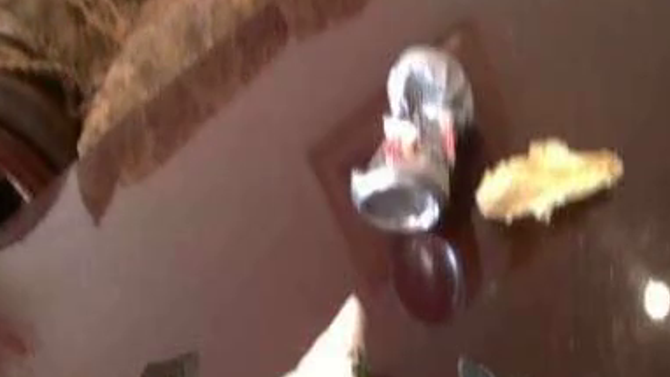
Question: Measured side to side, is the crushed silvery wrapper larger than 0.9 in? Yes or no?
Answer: Yes.

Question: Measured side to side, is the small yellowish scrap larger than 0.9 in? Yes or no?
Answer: Yes.

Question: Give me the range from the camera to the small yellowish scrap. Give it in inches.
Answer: About 12.0 in.

